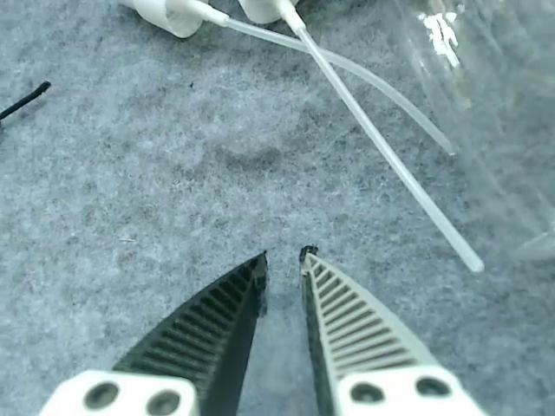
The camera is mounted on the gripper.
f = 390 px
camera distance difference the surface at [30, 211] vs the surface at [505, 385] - 5.0 centimetres
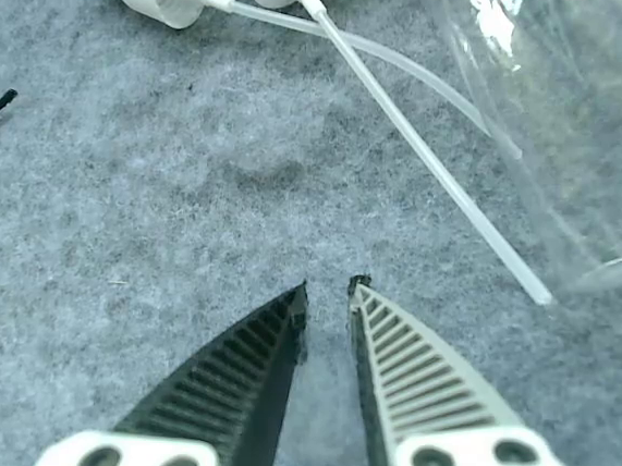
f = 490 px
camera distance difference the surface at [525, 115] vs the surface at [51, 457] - 5.1 centimetres
